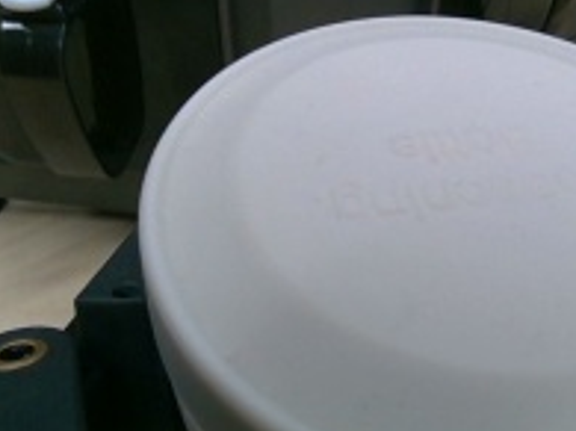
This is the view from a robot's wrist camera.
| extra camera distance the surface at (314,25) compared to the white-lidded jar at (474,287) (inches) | 4.5 |
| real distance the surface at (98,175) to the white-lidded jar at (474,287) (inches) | 5.5 |
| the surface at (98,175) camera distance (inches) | 7.2 |
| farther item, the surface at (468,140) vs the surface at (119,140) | surface at (119,140) |
